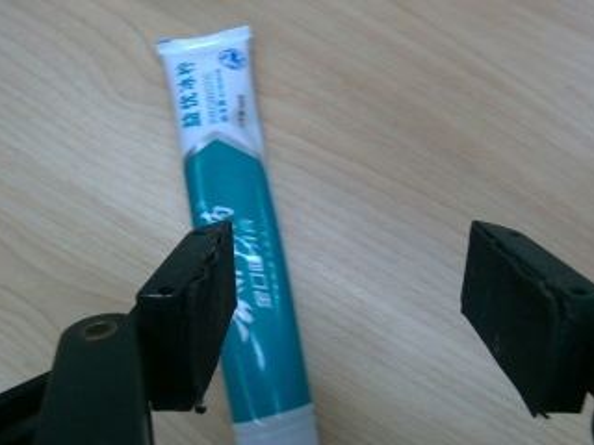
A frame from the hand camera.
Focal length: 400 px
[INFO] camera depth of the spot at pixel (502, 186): 19.2 cm
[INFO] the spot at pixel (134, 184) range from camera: 18.6 cm
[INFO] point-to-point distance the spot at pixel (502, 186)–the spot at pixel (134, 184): 17.3 cm
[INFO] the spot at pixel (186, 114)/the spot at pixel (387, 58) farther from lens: the spot at pixel (387, 58)
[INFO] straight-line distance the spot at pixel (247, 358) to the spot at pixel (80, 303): 7.6 cm
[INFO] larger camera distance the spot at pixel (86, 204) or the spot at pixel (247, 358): the spot at pixel (86, 204)
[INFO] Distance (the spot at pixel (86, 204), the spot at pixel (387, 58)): 16.4 cm
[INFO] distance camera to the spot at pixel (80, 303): 17.0 cm
